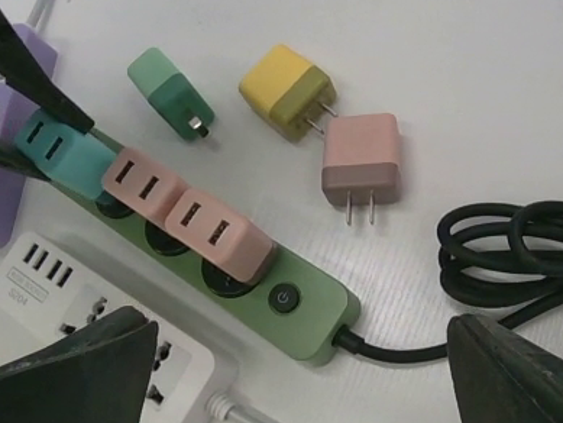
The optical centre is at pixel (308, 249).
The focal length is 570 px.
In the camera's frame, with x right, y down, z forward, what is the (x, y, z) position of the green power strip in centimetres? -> (-0.5, 3.0, 28.8)
